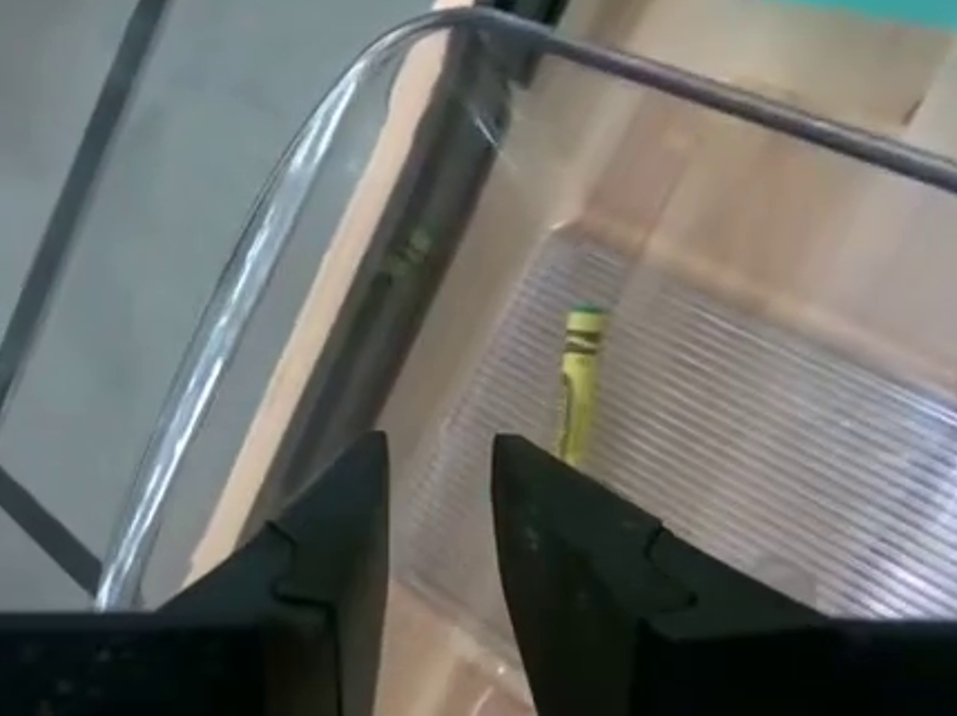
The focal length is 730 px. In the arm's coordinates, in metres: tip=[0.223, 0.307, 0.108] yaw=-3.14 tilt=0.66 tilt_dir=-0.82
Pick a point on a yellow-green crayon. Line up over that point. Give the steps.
Yellow-green crayon: pixel (576, 382)
Where the gripper would land: (592, 445)
Offset right in the image ≈ -0.004 m
Offset up in the image ≈ 0.018 m
Image right, in the arm's axes = (cos(yaw), sin(yaw)) = (cos(-3.14), sin(-3.14)) = (-1.000, -0.002)
Image up, in the arm's axes = (-sin(yaw), cos(yaw)) = (0.002, -1.000)
Move = offset right * image right + offset up * image up = -0.004 * (-1.000, -0.002) + 0.018 * (0.002, -1.000) = (0.004, -0.018) m
Target = tip + move = (0.223, 0.307) + (0.004, -0.018) = (0.227, 0.289) m
Length of the move = sqrt(0.004^2 + (-0.018)^2) = 0.018 m
Lined up to begin with (within 0.02 m)? 0.018 < 0.02, so yes
